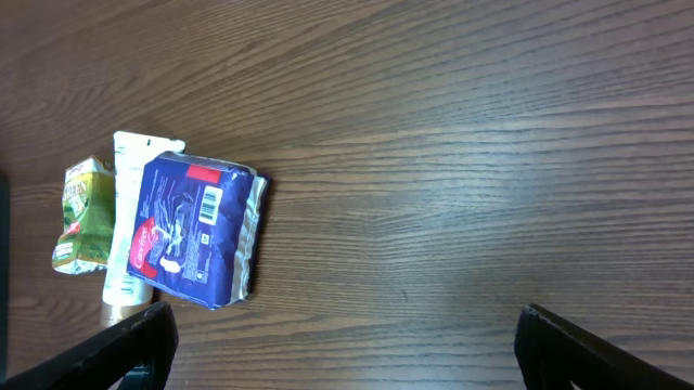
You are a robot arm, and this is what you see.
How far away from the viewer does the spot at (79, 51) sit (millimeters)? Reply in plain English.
488 mm from the camera.

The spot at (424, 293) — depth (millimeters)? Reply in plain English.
Its depth is about 295 mm.

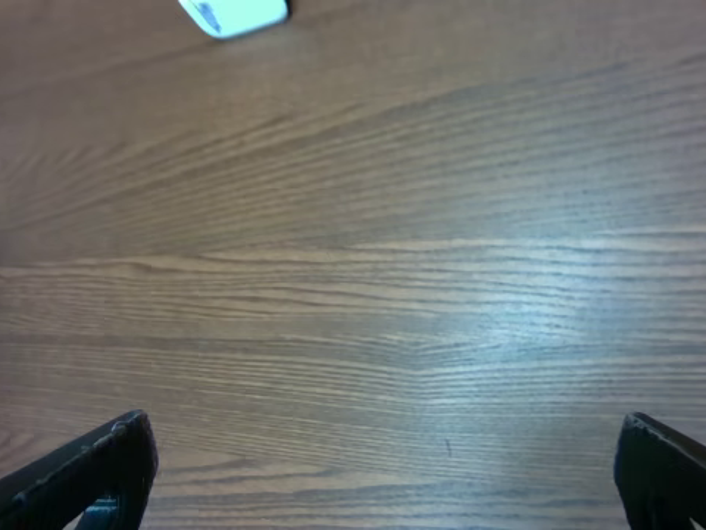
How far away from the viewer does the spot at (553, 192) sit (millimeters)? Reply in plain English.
319 mm from the camera.

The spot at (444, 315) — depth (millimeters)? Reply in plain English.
Its depth is about 332 mm.

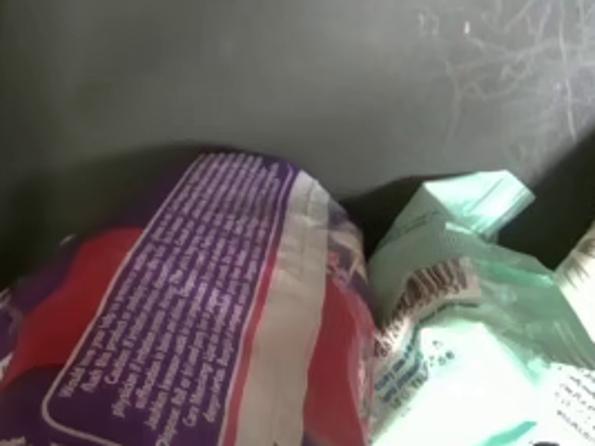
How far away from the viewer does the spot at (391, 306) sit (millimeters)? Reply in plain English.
133 mm from the camera.

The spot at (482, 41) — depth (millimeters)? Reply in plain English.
Its depth is about 167 mm.

